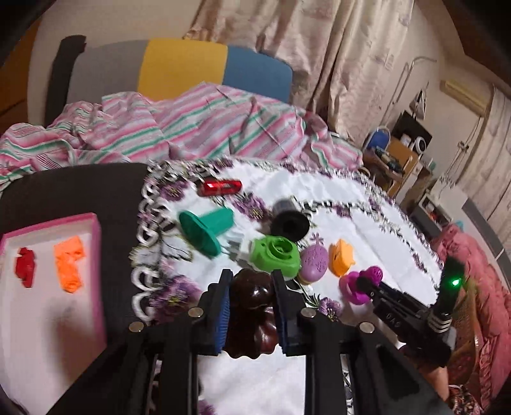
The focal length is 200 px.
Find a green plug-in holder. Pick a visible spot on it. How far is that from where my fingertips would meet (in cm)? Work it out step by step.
Where the fingertips would meet: pixel (250, 274), depth ≈ 13.1 cm
Green plug-in holder: pixel (201, 231), depth ≈ 22.2 cm
Ahead = object depth - fingertip depth = 22.2 - 13.1 = 9.1 cm
Right of the fingertips ≈ -5.7 cm
Down from the fingertips ≈ -2.5 cm
Total distance = sqrt(ahead^2 + right^2 + down^2) = sqrt(9.1^2 + (-5.7)^2 + (-2.5)^2) = 11.0 cm
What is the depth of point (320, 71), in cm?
91.8
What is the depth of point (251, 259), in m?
0.23
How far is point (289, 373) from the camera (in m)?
0.15
